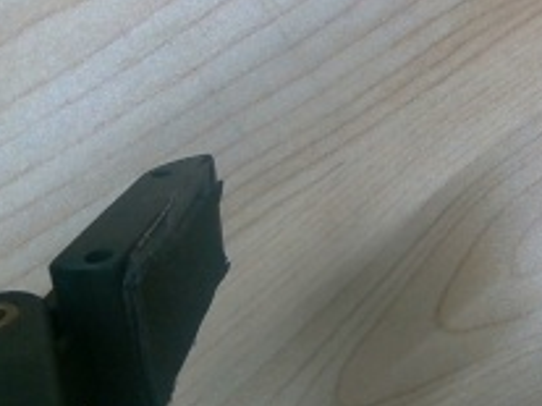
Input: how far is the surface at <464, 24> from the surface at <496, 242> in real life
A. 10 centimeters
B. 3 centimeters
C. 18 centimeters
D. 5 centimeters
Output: D. 5 centimeters
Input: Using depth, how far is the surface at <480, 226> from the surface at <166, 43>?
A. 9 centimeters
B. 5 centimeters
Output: A. 9 centimeters
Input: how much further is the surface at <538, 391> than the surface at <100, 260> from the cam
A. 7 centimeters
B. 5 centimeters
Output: B. 5 centimeters
